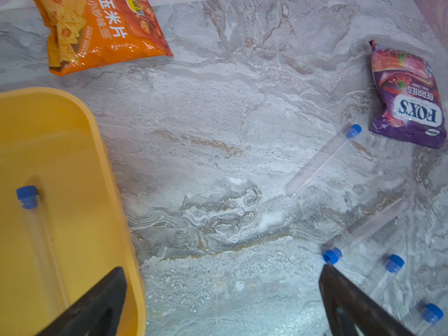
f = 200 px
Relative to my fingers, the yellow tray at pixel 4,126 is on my left.
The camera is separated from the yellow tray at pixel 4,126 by 19.8 centimeters.
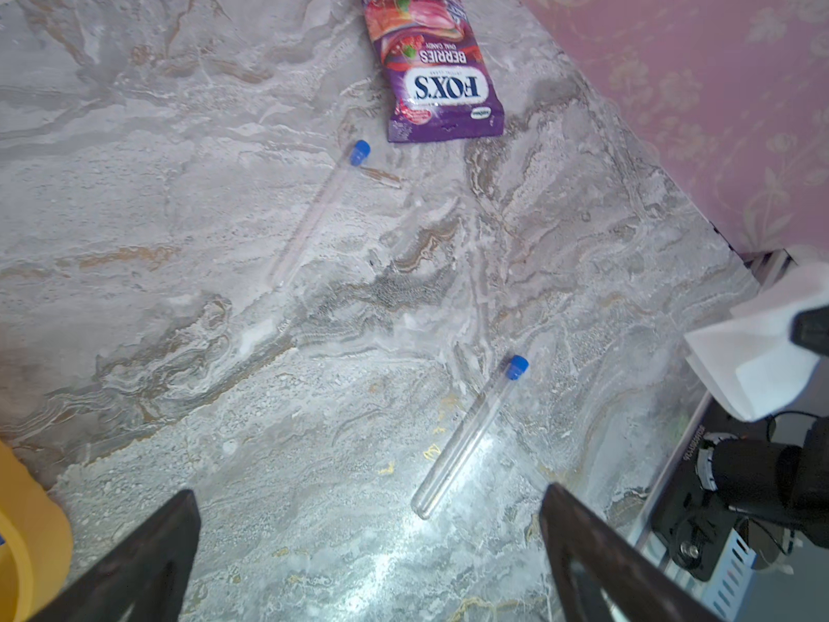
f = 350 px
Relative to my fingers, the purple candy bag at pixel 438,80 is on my right.
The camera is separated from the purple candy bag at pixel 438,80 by 34.9 centimeters.
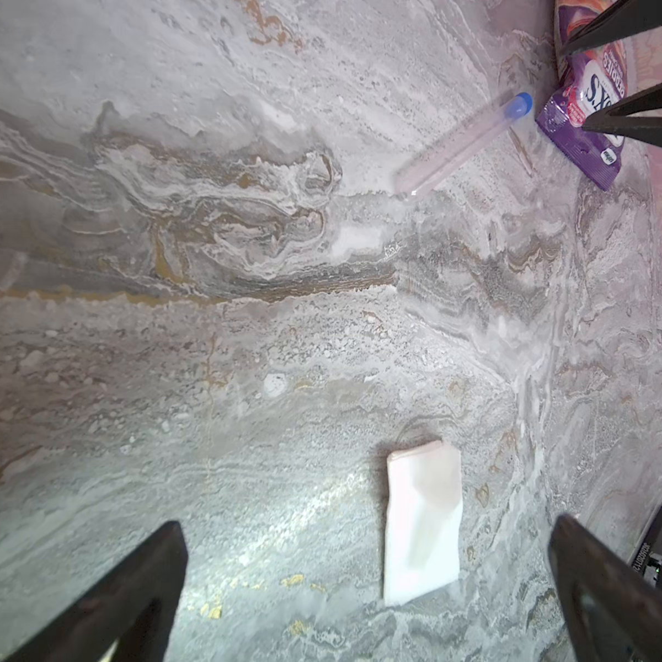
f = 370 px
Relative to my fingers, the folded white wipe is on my right.
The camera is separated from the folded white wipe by 20.8 centimeters.
